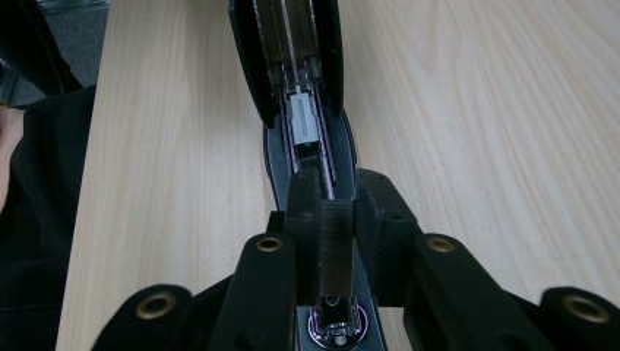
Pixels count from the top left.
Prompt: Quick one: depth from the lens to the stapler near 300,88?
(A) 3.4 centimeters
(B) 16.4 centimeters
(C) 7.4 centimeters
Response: (B)

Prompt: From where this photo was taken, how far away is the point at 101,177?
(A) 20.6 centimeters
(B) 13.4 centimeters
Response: (A)

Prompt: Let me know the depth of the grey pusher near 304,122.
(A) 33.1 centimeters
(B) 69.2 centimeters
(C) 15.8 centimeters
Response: (C)

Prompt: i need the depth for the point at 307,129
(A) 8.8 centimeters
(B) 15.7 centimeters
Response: (B)

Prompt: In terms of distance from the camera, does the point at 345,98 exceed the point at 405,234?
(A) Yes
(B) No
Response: (A)

